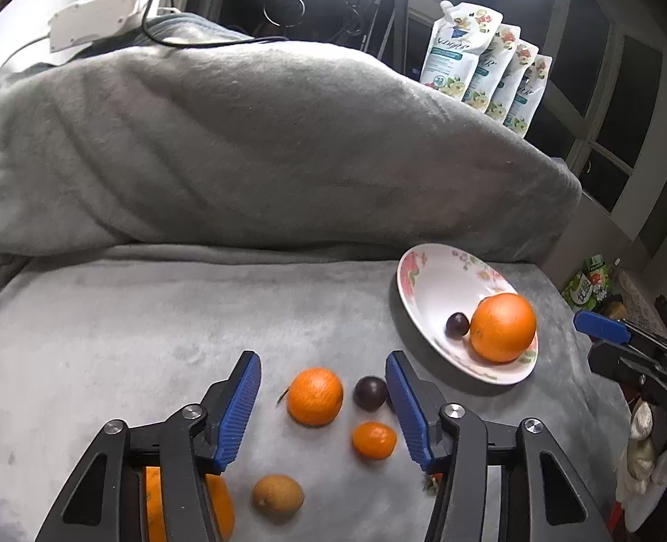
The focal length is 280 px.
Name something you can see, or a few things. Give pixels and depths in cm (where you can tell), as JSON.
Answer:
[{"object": "floral plate", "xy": [420, 281], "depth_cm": 28.1}, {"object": "mandarin", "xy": [315, 397], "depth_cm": 15.0}, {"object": "brown kiwi", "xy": [278, 493], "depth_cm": 11.0}, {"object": "white adapter", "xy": [91, 16]}, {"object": "dark plum", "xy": [458, 323], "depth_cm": 24.2}, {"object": "small orange fruit", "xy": [373, 440], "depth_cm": 15.0}]

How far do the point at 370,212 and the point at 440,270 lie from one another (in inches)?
4.45

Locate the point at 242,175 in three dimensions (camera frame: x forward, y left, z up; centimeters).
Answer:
(20.1, 7.0, 7.4)

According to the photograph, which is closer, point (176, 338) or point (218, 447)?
point (218, 447)

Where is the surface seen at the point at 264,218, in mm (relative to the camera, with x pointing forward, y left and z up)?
(234, 59, 45)

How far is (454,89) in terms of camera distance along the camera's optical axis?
366 millimetres

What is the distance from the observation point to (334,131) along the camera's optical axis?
19.4 cm

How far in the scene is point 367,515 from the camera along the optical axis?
0.12 meters

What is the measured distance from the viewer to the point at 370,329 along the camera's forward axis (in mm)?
237

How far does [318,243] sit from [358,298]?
2.70 inches

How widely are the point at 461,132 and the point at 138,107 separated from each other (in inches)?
10.83

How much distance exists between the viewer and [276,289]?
244mm

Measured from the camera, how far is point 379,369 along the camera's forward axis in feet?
0.69

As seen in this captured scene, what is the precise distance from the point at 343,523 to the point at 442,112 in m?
0.32

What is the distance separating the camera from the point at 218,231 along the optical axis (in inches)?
9.39

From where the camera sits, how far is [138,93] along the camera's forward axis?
0.13 metres

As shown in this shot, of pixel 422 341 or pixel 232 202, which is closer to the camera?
pixel 232 202

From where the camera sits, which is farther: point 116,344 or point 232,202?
point 232,202
